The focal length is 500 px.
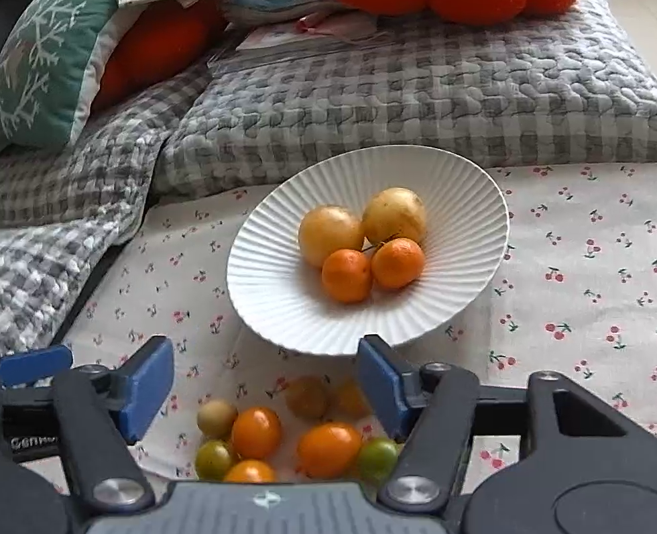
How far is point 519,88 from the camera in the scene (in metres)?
0.408

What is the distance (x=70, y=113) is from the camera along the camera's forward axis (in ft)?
1.795

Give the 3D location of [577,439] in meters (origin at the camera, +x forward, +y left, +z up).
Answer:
(0.069, -0.040, -0.027)

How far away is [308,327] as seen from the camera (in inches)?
13.11

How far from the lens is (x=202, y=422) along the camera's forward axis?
0.319 m

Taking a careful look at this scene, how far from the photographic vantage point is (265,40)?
23.58 inches

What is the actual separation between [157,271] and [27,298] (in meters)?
0.138

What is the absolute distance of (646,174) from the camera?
0.361m

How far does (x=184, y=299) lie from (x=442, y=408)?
38.1 centimetres

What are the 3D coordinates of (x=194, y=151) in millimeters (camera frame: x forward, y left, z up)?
(512, 143, 124)

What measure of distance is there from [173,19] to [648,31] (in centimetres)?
145.1

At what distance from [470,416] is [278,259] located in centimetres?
32.2

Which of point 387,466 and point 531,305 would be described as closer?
point 387,466

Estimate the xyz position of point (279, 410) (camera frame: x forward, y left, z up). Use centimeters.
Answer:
(33.1, 3.1, -9.8)

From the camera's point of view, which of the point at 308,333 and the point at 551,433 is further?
the point at 308,333

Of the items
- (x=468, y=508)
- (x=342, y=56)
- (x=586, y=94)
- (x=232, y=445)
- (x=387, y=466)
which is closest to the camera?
(x=468, y=508)

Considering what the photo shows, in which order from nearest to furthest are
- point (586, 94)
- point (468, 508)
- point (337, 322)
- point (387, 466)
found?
point (468, 508), point (387, 466), point (337, 322), point (586, 94)

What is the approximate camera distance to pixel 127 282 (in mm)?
473

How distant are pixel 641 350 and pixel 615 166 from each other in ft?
0.574

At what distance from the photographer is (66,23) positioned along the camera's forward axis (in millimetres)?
536

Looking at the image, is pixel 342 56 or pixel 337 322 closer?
pixel 337 322

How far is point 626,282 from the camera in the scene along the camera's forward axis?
31.5 cm

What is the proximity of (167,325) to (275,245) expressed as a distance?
11.9cm
